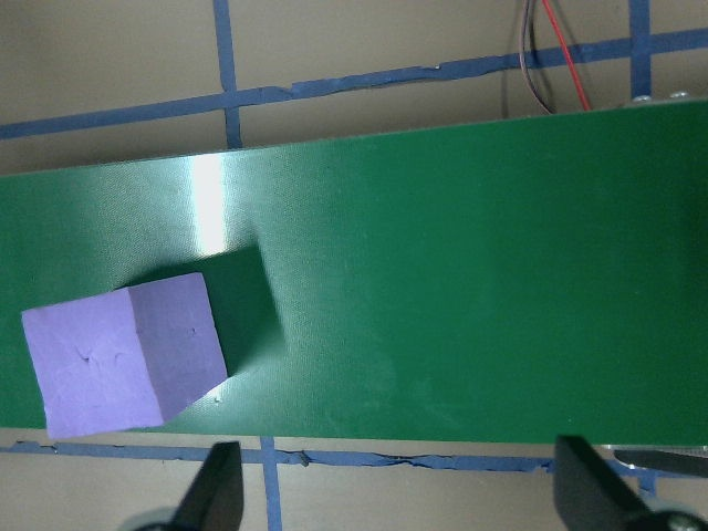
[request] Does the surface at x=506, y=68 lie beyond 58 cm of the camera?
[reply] No
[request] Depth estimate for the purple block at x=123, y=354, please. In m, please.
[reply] 0.219
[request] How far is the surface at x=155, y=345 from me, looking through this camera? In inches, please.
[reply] 8.9
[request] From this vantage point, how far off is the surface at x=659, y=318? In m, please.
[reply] 0.222
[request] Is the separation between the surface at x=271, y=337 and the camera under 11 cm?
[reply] No
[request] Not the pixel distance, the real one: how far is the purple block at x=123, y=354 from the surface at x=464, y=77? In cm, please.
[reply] 23.0
